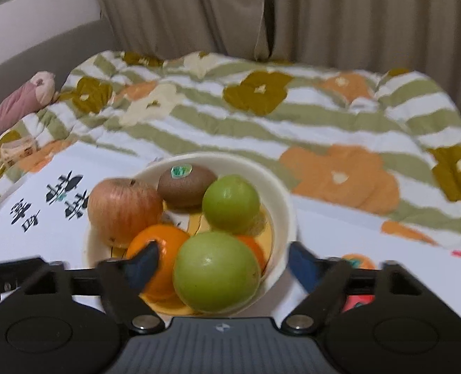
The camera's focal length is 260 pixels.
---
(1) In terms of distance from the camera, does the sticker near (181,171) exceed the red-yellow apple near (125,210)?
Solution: Yes
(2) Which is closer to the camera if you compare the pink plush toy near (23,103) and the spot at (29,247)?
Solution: The spot at (29,247)
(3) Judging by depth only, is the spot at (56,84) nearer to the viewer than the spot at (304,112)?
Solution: No
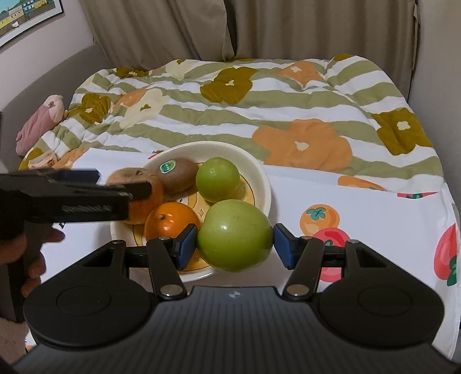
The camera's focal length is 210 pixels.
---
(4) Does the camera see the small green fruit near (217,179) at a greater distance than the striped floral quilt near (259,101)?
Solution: No
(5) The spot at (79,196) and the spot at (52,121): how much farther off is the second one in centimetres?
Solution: 69 centimetres
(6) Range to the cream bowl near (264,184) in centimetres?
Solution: 24 centimetres
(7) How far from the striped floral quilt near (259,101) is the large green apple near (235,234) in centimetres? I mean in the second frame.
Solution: 67 centimetres
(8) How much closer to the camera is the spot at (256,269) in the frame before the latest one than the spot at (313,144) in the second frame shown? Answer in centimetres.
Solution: 40 centimetres
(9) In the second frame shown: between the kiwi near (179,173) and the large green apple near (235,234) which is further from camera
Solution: The kiwi
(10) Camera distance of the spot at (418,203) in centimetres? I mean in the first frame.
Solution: 44 centimetres
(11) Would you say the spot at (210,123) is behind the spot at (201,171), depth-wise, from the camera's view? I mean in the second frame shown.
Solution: Yes
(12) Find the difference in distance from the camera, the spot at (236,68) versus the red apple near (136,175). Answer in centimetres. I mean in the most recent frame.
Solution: 64 centimetres
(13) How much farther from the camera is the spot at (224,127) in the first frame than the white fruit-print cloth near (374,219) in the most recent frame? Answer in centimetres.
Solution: 54 centimetres
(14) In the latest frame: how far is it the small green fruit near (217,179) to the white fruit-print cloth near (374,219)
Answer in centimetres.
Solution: 19 centimetres
